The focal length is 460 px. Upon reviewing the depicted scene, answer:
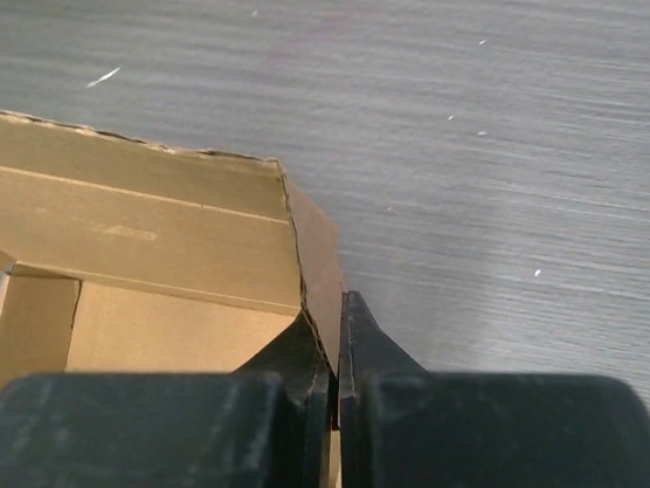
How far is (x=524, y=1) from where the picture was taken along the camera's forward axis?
29.4cm

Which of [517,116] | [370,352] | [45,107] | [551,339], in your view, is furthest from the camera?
[45,107]

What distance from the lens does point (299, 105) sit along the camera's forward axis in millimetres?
295

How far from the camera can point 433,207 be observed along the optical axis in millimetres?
271

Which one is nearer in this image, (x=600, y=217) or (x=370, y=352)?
(x=370, y=352)

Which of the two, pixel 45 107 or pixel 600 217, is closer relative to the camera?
pixel 600 217

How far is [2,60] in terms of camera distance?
0.33m

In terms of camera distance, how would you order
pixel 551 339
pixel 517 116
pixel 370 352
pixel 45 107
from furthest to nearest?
1. pixel 45 107
2. pixel 517 116
3. pixel 551 339
4. pixel 370 352

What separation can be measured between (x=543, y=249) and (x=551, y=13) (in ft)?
0.52

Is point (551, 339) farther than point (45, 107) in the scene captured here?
No

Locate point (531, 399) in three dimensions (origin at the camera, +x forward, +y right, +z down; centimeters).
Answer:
(3.3, 1.5, 1.1)

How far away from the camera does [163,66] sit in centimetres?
31.4

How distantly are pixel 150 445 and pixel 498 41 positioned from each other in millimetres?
321

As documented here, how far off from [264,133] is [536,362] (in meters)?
0.21

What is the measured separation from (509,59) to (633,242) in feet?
0.45

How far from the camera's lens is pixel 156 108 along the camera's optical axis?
307 mm

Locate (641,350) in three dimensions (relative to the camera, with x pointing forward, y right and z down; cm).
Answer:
(24.0, 17.3, 5.8)

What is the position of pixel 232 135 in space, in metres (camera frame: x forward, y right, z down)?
(0.296, -0.059, -0.070)

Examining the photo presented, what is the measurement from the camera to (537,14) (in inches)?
11.44

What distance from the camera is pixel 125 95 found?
0.31m

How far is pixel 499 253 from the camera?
26.0 cm

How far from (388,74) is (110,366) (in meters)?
0.24

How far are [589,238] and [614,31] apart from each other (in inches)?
5.47
